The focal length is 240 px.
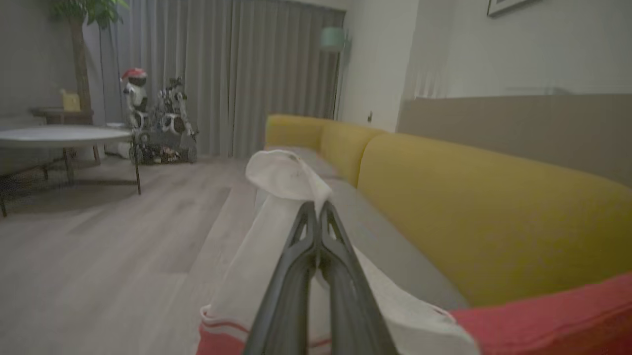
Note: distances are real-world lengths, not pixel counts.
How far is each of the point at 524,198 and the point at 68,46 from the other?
11.861 feet

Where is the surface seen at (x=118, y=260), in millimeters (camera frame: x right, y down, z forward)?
(-902, 331, 1073)

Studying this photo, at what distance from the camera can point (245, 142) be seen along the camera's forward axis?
3.418 meters

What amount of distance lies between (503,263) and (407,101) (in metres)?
1.307

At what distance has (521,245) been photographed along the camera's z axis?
0.510 metres

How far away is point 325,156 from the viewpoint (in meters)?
2.384

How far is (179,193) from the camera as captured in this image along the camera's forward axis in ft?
6.270

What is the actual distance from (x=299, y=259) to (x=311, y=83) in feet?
11.779

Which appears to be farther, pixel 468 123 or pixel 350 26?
pixel 350 26

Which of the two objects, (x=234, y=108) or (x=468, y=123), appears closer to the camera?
(x=468, y=123)

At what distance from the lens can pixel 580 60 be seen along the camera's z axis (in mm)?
855

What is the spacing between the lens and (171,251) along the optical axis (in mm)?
1189

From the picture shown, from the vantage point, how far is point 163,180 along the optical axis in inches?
85.03

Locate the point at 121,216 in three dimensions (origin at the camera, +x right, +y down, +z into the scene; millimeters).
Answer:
(-1195, 177, 1451)

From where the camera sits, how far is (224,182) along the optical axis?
2.301m

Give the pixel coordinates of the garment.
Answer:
(247,266)

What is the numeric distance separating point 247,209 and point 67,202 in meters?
1.167
